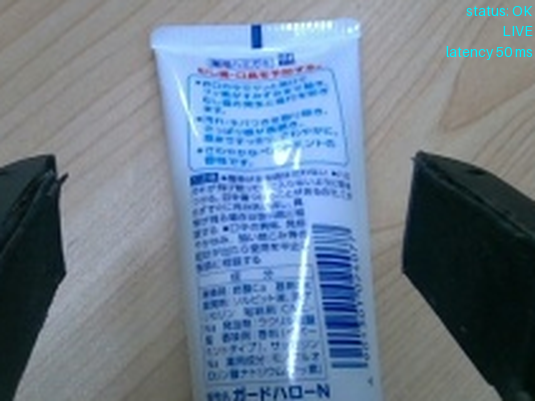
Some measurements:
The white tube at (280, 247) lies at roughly 14.8 centimetres from the camera.
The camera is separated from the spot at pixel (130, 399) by 14.4 centimetres.
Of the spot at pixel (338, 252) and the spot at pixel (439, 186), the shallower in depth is the spot at pixel (439, 186).
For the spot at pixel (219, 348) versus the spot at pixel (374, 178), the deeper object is the spot at pixel (374, 178).
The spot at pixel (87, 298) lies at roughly 14.8 centimetres from the camera.
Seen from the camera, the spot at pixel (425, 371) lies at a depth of 15.5 centimetres.
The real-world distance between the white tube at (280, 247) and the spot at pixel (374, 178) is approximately 3.7 centimetres.
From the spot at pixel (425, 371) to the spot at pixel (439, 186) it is 7.7 centimetres.
